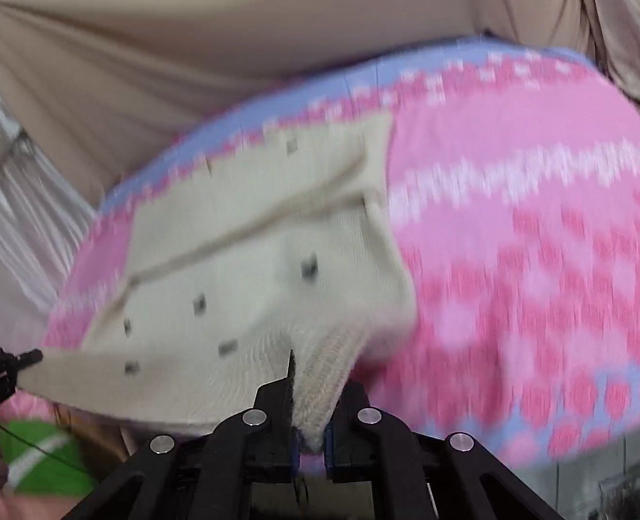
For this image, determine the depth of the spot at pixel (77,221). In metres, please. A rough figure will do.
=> 0.77m.
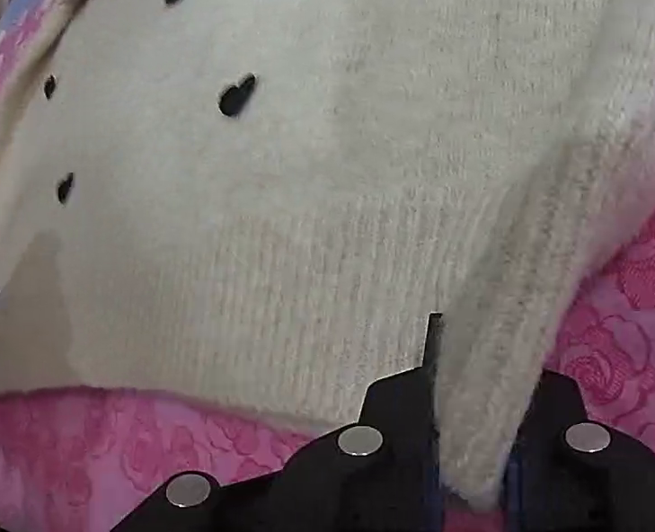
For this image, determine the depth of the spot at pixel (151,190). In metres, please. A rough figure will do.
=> 0.24m.
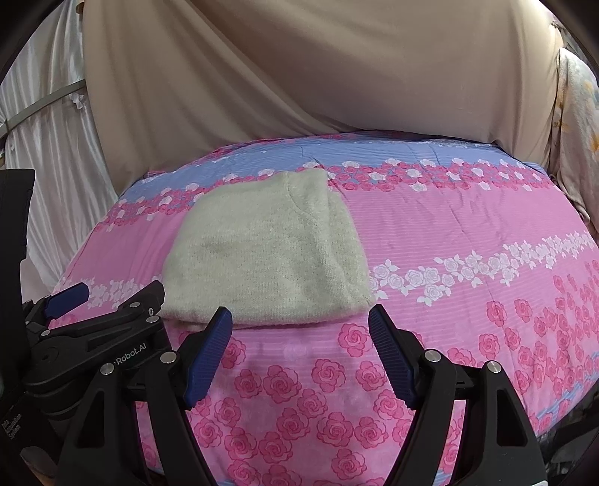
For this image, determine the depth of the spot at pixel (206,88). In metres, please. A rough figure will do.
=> 0.51m.
